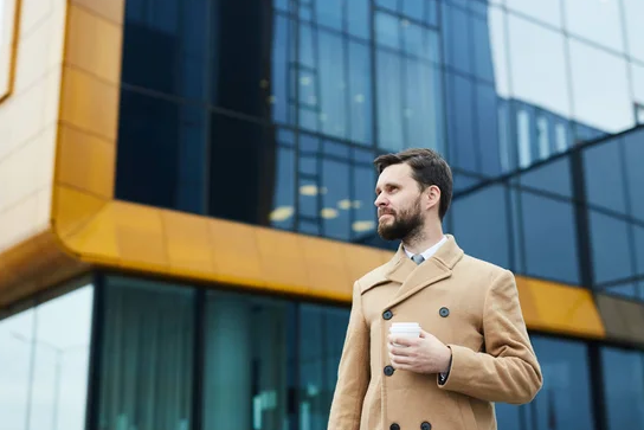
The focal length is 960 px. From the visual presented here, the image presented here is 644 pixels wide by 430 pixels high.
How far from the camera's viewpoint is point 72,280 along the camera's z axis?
40.3 ft

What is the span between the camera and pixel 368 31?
1606 centimetres

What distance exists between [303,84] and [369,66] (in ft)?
5.34

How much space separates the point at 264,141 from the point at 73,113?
3.08 metres

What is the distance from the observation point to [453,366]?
3174 millimetres

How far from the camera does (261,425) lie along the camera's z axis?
13.2m

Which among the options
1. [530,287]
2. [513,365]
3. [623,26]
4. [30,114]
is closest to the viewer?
[513,365]

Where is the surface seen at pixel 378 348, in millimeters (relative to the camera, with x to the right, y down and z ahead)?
(207, 493, 3525)

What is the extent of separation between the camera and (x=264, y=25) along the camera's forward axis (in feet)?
47.6

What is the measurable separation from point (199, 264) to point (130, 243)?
3.31 ft

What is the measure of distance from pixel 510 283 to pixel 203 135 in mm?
10294

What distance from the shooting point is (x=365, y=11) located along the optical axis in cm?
1602

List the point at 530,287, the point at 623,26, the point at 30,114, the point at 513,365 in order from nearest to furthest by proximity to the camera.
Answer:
1. the point at 513,365
2. the point at 30,114
3. the point at 530,287
4. the point at 623,26

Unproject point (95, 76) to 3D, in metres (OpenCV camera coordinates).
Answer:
(-2.94, -1.80, 12.39)

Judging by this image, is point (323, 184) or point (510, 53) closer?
point (323, 184)

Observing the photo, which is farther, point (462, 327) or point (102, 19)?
point (102, 19)

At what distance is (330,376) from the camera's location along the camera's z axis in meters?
13.9

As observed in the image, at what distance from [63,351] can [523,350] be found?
388 inches

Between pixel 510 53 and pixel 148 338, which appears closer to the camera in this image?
pixel 148 338

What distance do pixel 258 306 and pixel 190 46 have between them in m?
3.83

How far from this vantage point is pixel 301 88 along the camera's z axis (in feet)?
48.4

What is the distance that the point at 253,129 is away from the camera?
13979mm

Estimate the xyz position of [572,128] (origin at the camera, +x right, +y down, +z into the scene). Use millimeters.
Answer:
(4992, -1723, 19102)
